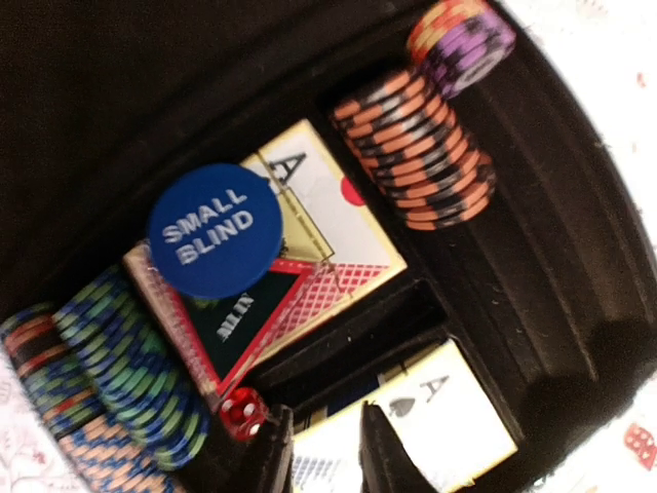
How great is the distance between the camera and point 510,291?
13.7 cm

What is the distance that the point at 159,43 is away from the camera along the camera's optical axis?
9.4 centimetres

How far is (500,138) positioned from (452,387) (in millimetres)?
107

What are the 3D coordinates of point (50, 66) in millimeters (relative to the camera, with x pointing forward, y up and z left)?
(77, 55, 86)

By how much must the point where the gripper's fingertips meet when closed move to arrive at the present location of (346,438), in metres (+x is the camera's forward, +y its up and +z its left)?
(0.029, -0.025, -0.008)

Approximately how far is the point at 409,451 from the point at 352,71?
0.149m

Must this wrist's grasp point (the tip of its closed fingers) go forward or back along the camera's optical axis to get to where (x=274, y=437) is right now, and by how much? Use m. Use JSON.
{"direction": "back", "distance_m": 0.020}

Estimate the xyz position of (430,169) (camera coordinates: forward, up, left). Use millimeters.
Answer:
(106, 23, -33)

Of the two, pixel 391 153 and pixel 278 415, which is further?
pixel 391 153

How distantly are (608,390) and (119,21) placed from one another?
9.35 inches

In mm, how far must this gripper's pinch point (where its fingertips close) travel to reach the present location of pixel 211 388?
50

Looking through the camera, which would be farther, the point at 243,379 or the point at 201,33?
the point at 243,379

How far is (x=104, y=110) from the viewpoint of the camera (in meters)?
0.101

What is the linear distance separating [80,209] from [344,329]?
4.61 inches

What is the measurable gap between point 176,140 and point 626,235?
0.189 meters

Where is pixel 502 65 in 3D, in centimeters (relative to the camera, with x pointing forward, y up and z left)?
(12.6, 7.7, -7.7)

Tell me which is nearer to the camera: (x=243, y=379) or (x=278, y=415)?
(x=278, y=415)

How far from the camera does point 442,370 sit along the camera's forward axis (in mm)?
120

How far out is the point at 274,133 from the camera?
0.405 ft

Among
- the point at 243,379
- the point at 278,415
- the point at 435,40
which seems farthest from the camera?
the point at 243,379

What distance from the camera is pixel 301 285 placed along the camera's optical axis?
12.0 centimetres

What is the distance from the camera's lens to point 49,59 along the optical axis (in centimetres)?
7.5

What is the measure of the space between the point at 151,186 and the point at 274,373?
0.297ft

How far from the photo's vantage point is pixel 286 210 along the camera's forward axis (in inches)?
4.83

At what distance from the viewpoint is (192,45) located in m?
0.101

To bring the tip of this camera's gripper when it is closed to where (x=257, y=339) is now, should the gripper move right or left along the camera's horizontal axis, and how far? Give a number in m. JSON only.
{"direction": "left", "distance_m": 0.025}

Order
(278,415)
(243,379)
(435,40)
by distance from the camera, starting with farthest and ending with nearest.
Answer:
(243,379)
(435,40)
(278,415)
